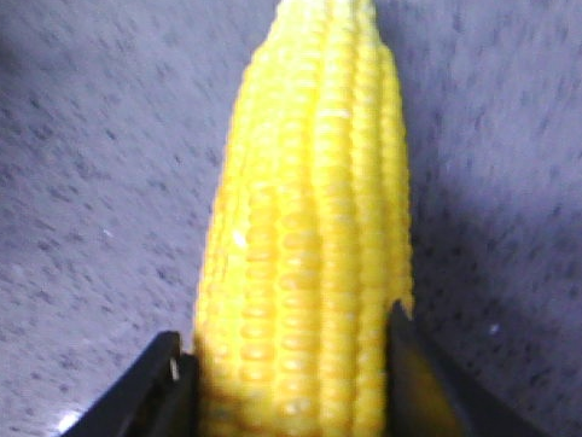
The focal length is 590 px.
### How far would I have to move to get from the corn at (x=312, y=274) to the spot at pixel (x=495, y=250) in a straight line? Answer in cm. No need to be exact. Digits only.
9

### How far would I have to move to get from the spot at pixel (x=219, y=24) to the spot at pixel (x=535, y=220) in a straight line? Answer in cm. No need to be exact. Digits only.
12

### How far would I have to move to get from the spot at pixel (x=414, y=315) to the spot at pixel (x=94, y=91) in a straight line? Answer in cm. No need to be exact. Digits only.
13

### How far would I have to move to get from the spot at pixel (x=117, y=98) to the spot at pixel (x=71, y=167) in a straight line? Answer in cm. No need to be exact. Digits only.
3

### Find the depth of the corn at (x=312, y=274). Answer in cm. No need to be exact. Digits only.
10

